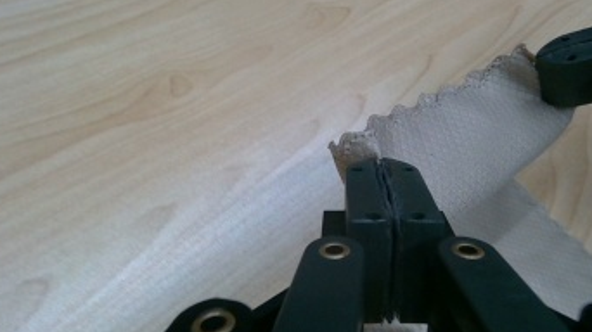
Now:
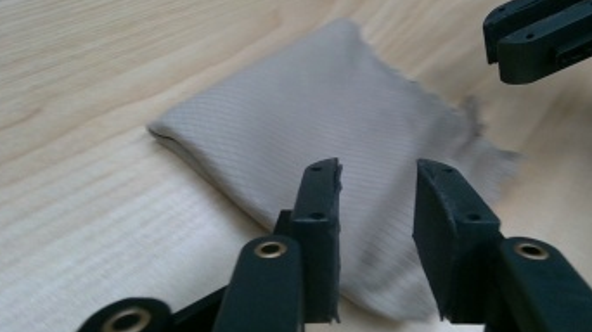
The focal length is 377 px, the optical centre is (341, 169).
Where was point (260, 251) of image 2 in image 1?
on the gripper
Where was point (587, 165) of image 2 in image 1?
out of view
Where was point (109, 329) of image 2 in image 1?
on the gripper
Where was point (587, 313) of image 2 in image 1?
on the gripper
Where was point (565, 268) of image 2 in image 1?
on the gripper
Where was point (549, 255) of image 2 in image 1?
on the gripper
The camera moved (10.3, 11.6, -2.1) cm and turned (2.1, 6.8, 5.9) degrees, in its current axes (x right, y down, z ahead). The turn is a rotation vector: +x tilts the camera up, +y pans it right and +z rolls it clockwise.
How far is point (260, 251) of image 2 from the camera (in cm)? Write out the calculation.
Same point in image 1: it moves with the camera, so can't triangulate
Depth by eye ~ 7.0 cm
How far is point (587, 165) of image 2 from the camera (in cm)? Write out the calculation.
Same point in image 1: out of view, so can't triangulate
Depth by eye ~ 22.0 cm
